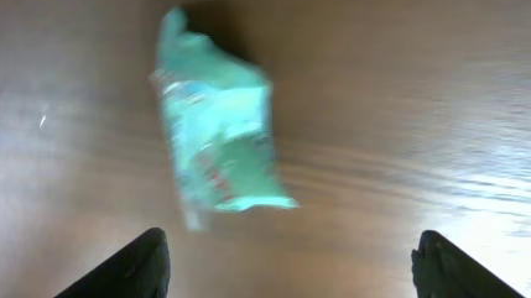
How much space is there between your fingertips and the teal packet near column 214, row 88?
Approximately 11.8 cm.
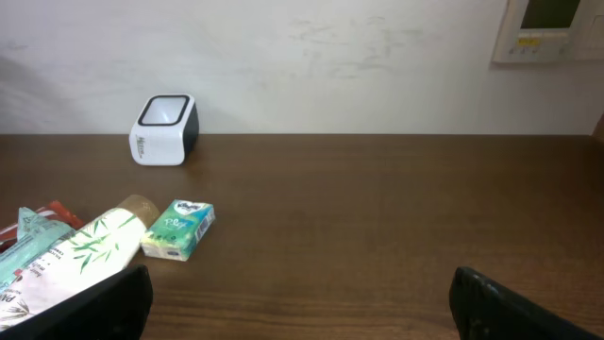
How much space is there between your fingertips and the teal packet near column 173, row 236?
Approximately 26.5 cm.
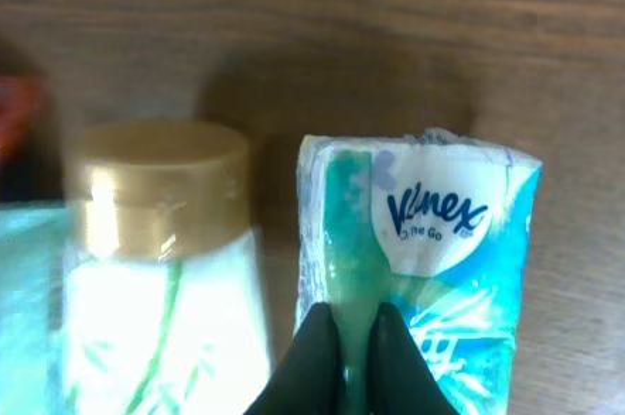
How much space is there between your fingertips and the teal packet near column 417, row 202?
Approximately 3.0 cm.
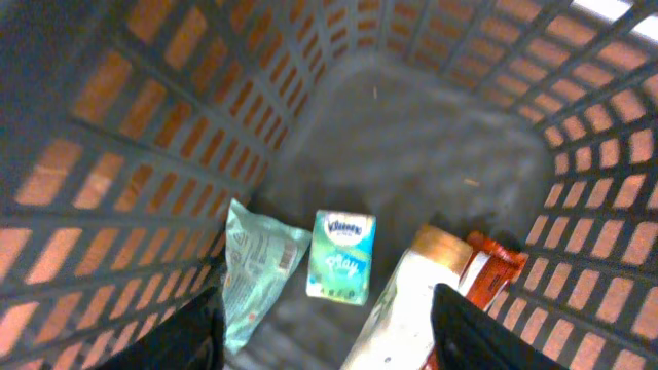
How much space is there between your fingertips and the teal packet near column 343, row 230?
Approximately 19.3 cm.
